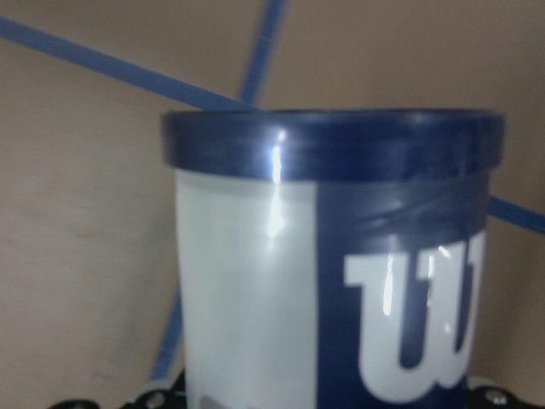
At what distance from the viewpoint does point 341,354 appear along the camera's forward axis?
80 mm

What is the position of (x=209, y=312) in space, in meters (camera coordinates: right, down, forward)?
(-0.014, 0.024, 0.089)

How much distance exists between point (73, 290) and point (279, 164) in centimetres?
18.7

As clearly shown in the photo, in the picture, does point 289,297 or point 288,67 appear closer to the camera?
point 289,297

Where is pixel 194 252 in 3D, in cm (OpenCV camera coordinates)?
(-1.9, 1.1, 9.3)

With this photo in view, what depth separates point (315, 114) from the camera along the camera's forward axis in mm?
78

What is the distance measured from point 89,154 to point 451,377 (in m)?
0.189

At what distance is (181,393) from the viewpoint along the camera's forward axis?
113 mm

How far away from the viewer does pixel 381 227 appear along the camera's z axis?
8.1 centimetres

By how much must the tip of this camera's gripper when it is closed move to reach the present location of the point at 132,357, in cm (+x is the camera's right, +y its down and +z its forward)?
(-9.3, 2.9, 6.4)

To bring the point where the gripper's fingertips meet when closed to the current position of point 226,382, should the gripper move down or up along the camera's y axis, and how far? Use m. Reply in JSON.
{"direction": "up", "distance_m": 0.020}

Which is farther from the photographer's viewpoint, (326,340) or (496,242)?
(496,242)

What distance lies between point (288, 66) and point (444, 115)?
0.122 m

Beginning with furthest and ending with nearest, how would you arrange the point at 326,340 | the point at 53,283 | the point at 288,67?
the point at 53,283, the point at 288,67, the point at 326,340

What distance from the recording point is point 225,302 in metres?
0.086

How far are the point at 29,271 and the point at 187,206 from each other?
0.170 metres

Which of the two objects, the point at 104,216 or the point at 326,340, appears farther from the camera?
the point at 104,216

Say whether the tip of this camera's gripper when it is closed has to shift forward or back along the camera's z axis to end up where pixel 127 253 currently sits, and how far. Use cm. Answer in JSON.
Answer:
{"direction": "forward", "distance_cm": 5.4}

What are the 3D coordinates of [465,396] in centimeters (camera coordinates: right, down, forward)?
(5.1, 5.1, 10.4)

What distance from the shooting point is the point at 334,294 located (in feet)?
0.264

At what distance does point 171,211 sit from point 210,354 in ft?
0.433

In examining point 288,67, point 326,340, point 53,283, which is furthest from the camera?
point 53,283

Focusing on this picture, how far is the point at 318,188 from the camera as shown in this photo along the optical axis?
0.256ft

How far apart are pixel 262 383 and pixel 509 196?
0.182 m

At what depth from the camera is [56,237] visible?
213 mm

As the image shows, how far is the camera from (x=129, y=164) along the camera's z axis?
20.6cm

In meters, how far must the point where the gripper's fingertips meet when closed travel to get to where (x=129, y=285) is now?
0.109
